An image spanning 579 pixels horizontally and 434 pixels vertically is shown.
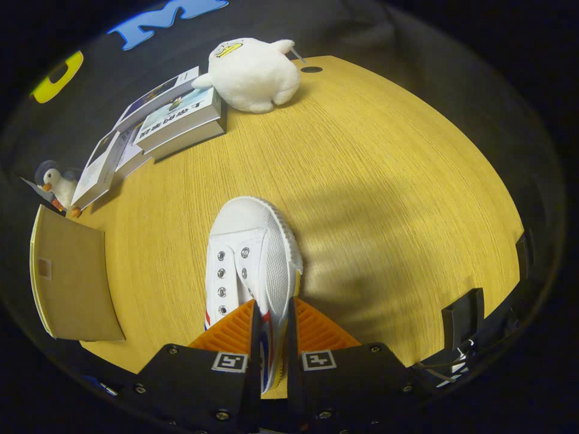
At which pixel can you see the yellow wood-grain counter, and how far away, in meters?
(377, 181), 0.217 meters

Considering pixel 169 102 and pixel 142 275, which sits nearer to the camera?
pixel 142 275

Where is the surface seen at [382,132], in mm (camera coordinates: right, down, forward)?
(136, -140, 240)

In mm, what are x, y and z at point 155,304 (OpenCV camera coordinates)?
(-197, 149, 216)

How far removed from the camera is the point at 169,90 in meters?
0.270

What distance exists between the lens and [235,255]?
15.6 cm

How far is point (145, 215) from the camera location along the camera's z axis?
10.90 inches

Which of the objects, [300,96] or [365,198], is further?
[300,96]

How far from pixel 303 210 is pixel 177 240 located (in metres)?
0.181

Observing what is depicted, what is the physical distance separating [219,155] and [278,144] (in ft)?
0.313

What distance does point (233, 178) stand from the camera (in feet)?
0.856

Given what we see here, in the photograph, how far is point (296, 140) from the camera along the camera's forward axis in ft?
0.865

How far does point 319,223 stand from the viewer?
21.4 centimetres

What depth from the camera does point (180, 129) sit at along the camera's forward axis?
0.872 ft

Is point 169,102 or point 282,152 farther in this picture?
point 169,102

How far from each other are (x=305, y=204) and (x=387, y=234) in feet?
0.328

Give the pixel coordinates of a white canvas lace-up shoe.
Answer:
[250,259]

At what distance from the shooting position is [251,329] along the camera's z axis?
9.6cm

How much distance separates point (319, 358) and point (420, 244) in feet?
0.596
